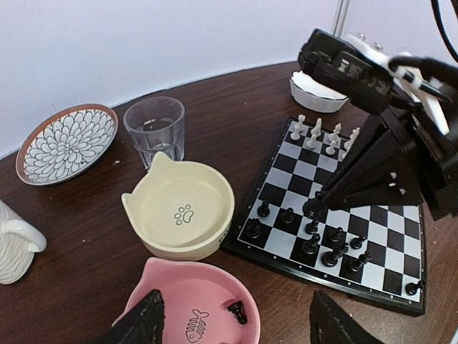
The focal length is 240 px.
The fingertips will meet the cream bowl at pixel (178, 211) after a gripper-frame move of 7.6 centimeters left, 7.4 centimeters down and 19.1 centimeters forward.
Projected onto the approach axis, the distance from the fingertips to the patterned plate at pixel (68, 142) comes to 30.2 centimeters.
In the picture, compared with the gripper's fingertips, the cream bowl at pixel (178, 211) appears higher.
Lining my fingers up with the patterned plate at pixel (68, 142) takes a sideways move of 31.7 centimeters left.
